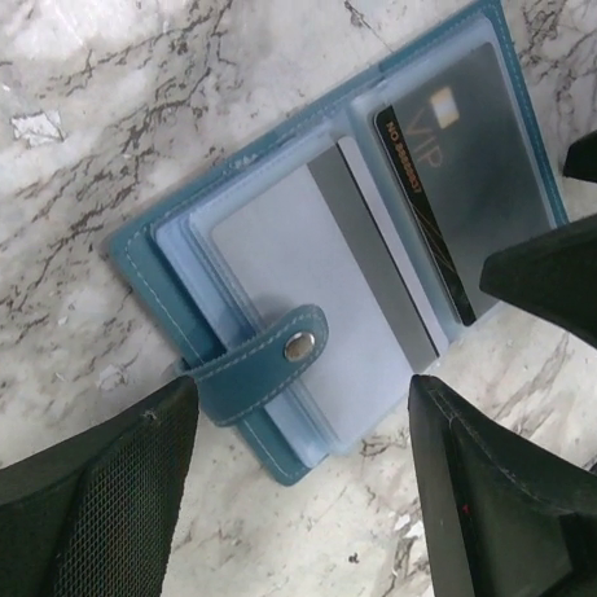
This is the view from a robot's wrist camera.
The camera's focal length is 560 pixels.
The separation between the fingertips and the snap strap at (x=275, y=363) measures 1.3 centimeters.
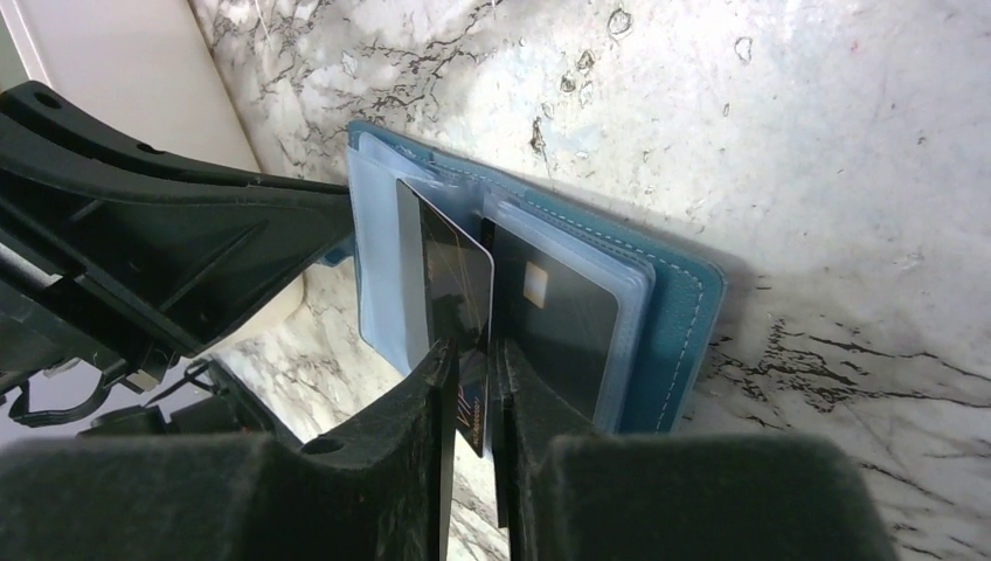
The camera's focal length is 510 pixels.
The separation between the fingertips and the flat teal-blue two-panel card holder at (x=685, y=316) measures 6.2 centimeters.
